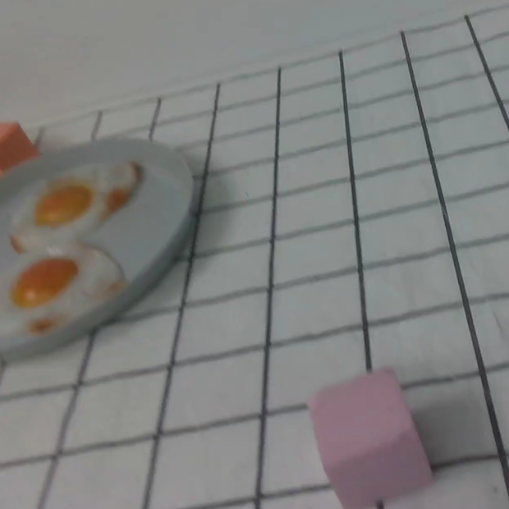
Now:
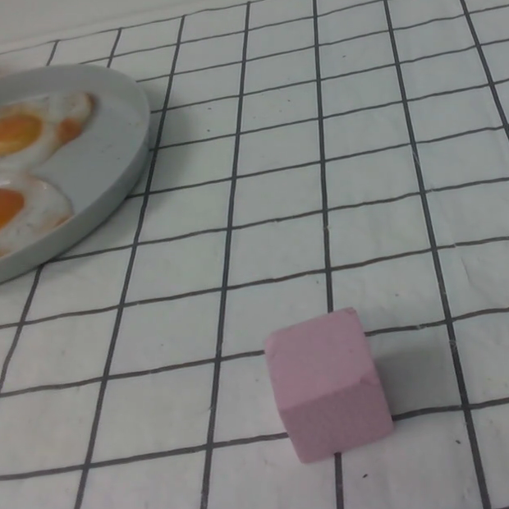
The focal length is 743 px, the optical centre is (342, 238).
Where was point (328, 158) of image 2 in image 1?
[361, 217]
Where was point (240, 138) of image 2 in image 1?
[277, 201]
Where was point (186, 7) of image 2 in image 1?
[221, 75]
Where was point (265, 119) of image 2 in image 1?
[300, 181]
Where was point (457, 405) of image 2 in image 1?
[494, 453]
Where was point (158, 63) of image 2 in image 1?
[196, 132]
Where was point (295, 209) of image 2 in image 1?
[331, 267]
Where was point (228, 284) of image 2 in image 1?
[271, 342]
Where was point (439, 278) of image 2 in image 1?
[471, 330]
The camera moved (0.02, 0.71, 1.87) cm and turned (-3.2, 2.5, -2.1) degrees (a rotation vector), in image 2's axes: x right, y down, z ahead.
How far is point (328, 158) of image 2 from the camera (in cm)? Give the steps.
Match in image 1: (361, 217)
Lens distortion: small
Without the rotation = (361, 217) rotated by (3.2, -2.5, 2.1) degrees = (330, 175)
Shift in y = 175 − 158 = 17 px
Pixels from centre = 175 − 238 = -63 px
Depth = (focal length × move down − pixels from centre × move ahead) / shift = (743 × 0.71 − (-63) × 1.87) / 17 = (527.53 − (-117.81)) / 17 = 645.34 / 17 = 38.0 cm
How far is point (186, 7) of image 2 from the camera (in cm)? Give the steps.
Match in image 1: (221, 75)
Lens distortion: small
Without the rotation = (221, 75) rotated by (3.2, -2.5, 2.1) degrees = (192, 24)
Shift in y = 24 − 7 = 17 px
Pixels from centre = 24 − 238 = -214 px
Depth = (focal length × move down − pixels from centre × move ahead) / shift = (743 × 0.71 − (-214) × 1.87) / 17 = (527.53 − (-400.18)) / 17 = 927.71 / 17 = 54.6 cm
